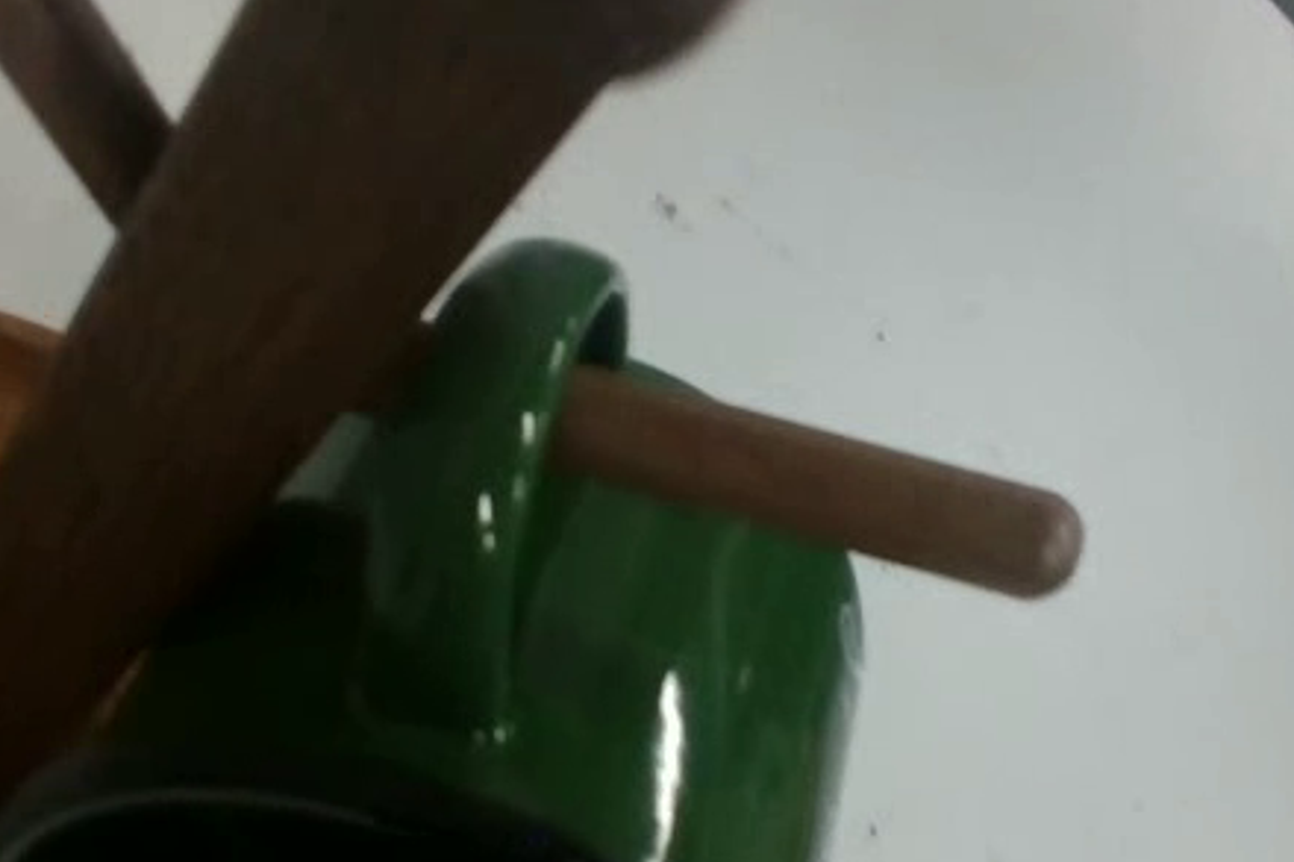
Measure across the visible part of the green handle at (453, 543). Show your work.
Real span: about 4.6 cm
Endpoints: (401, 720), (543, 243)
Span in pixels = sqrt((543 - 401)^2 + (720 - 243)^2) = 498 px
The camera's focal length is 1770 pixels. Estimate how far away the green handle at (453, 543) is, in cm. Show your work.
Distance from the camera = focal length * real span / span in pixels = 1770 * 4.6 / 498 = 16.3 cm
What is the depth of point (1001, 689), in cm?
40.3
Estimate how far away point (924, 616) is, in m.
0.399
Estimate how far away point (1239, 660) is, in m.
0.453
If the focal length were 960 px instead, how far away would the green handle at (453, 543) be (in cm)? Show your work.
Distance from the camera = focal length * real span / span in pixels = 960 * 4.6 / 498 = 8.9 cm
